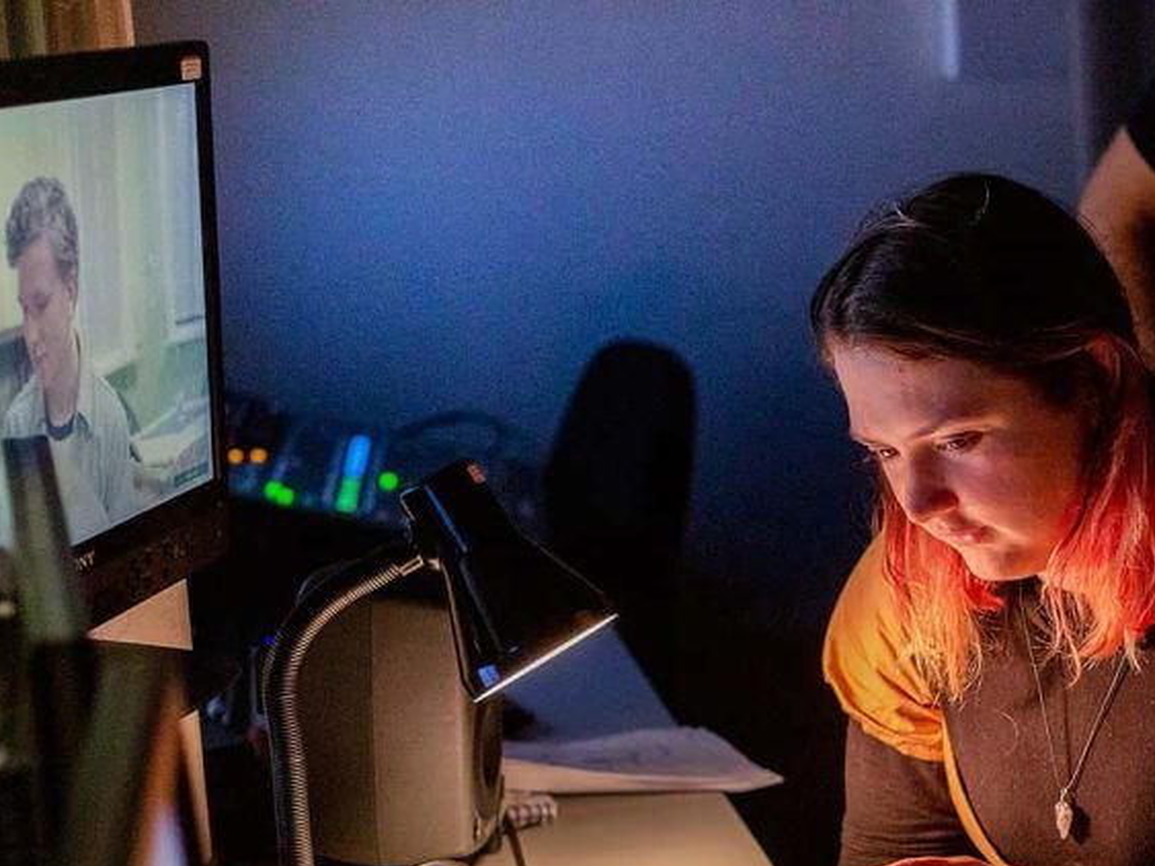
[request] does the point at 1153,616 sit closer to the lens than the point at 628,768 does
[reply] Yes.
[request] From the desk lamp @ 489,661, how far is the point at 1153,616, in m? Round it.
[reply] 0.4 m.
[request] Could you work out the distance between the silver necklace @ 1049,731 and the point at 74,319, in m? Round it.
[reply] 0.7 m.
[request] Is the point at 74,319 at a shallower depth than the point at 405,723?
[reply] Yes.
[request] In this picture, how far from the camera is the desk lamp, in m? Round it.
[reply] 2.0 m.
[request] What distance is the silver necklace from the camera at, in m? Round it.
[reply] 2.2 m.
